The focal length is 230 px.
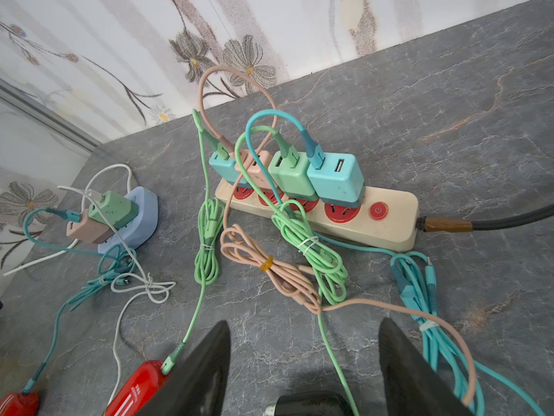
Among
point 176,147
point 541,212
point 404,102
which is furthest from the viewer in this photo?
point 176,147

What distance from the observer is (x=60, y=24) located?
0.464m

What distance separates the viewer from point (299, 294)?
0.212m

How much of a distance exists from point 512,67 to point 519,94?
39 mm

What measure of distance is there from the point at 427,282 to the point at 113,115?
0.772m

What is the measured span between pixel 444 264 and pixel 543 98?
0.184m

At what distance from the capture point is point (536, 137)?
0.615 feet

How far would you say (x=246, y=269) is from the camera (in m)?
0.285

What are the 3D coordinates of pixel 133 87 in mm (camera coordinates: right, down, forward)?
(-320, -253, 554)

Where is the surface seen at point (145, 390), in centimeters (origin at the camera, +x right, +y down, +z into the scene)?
(-12.3, 16.2, 24.1)

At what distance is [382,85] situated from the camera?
0.305 metres

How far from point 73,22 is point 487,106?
2.192 ft

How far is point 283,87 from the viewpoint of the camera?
0.412 metres

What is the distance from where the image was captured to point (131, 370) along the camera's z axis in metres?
0.304

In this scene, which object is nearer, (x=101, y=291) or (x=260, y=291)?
(x=260, y=291)

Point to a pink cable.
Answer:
(366,301)

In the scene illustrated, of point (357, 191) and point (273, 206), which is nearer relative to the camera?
point (357, 191)

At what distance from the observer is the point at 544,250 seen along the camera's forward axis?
156 millimetres
